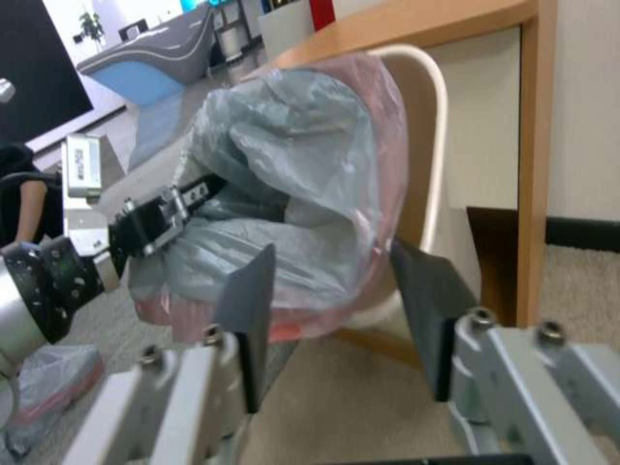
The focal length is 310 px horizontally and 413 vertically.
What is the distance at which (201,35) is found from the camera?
15.395 feet

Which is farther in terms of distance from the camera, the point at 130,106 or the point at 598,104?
the point at 130,106

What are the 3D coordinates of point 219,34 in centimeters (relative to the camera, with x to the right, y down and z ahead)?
(-144.0, -239.6, 497.6)

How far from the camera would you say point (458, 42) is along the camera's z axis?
1.051 ft

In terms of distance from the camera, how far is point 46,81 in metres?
4.16

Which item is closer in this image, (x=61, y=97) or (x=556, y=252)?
(x=556, y=252)

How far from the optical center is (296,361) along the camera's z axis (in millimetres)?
684

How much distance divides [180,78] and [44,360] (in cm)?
455.8

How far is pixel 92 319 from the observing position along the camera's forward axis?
1.07 m

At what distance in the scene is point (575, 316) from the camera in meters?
0.56

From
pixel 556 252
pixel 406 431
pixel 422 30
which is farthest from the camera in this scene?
pixel 556 252

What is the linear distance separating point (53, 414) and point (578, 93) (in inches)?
48.97

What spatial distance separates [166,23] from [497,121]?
203.05 inches

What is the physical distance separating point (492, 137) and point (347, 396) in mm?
418

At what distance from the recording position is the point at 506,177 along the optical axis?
361mm

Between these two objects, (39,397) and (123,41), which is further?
(123,41)

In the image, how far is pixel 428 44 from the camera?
0.32 metres

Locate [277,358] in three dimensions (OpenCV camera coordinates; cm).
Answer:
(-7.4, 20.8, 70.7)

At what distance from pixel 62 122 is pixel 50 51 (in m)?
0.69

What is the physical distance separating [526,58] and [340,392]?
490 mm

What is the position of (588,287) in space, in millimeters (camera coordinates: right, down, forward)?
(529, 75, 591)

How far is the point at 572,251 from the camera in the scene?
661 mm

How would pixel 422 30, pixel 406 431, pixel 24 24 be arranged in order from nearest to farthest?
pixel 422 30, pixel 406 431, pixel 24 24
